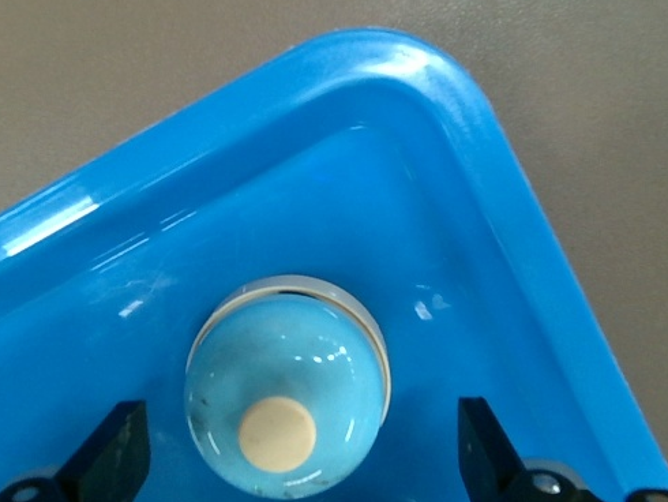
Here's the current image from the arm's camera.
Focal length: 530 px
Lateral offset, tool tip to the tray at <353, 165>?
right by 0.016 meters
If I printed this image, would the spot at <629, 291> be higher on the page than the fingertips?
yes
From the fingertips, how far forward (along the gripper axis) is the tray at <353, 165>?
0.013 meters
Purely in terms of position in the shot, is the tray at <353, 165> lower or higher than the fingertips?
higher
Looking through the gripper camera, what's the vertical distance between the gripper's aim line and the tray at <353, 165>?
up by 0.075 meters
